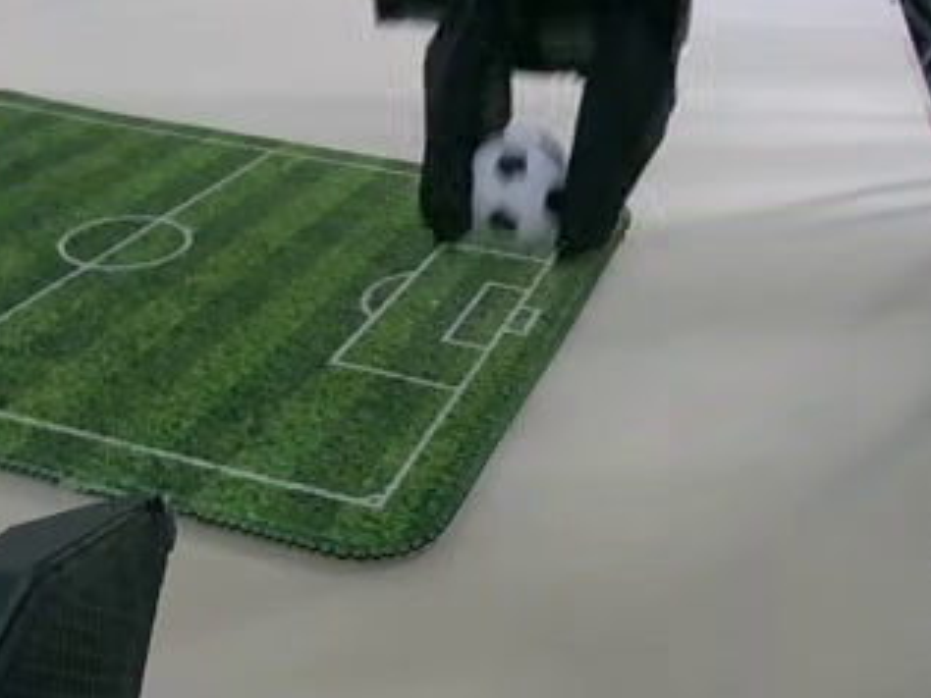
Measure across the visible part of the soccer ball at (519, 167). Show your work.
Actual size ≈ 2.5 cm
Edge pixels: (514, 236), (523, 127)
Size in pixels = √((523 − 514)² + (236 − 127)²) = 109 px
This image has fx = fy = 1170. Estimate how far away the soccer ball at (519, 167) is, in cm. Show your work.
Distance from the camera = focal length × actual size ÷ size in pixels = 1170 × 2.5 ÷ 109 = 26.8 cm
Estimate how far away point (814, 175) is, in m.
0.404
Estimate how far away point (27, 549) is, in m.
0.080
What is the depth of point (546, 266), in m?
0.309
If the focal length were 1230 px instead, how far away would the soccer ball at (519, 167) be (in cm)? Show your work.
Distance from the camera = focal length × actual size ÷ size in pixels = 1230 × 2.5 ÷ 109 = 28.2 cm
